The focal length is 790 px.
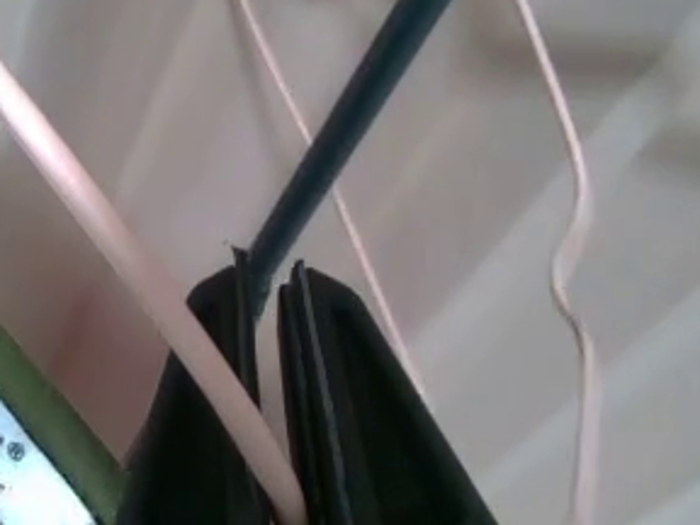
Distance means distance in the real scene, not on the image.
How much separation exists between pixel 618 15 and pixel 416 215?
198 millimetres

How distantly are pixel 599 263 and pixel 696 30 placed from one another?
22.1 centimetres

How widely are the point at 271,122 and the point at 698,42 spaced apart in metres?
0.289

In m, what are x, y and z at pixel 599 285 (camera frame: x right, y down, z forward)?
(0.217, 0.023, 0.751)

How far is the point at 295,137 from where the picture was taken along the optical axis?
0.570 m

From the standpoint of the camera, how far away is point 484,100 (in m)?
0.594

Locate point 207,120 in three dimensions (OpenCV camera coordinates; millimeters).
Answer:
(-99, -99, 557)

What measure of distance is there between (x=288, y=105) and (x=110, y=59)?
4.82 inches

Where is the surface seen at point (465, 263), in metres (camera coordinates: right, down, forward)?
(0.098, 0.003, 0.719)

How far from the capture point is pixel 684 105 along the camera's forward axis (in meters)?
0.625

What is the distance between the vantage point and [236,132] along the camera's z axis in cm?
56.4

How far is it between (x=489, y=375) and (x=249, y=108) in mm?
395

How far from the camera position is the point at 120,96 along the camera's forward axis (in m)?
0.540

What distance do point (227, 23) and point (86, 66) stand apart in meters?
0.101

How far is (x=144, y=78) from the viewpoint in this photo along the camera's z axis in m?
0.532

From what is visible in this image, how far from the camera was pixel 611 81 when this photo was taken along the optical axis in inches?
23.71

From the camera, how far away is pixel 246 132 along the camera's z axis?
565 millimetres

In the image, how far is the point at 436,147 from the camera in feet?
2.009
